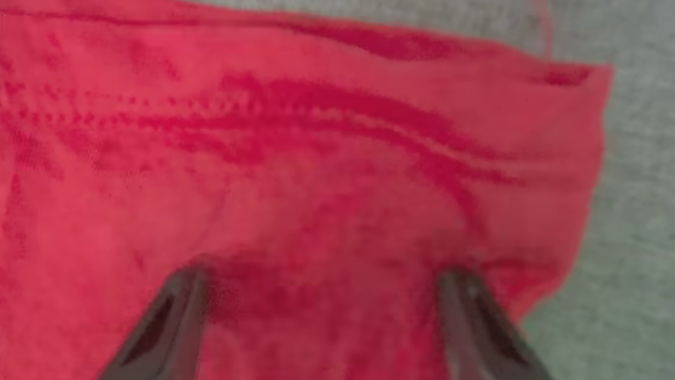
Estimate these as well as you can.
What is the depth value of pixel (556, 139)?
Roughly 0.108 metres.
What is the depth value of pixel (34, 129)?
Roughly 0.114 metres.
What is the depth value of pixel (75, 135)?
Roughly 0.113 metres.
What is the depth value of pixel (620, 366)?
Roughly 0.106 metres.
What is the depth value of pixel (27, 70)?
Roughly 0.111 metres.
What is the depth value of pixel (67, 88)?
Roughly 0.111 metres.
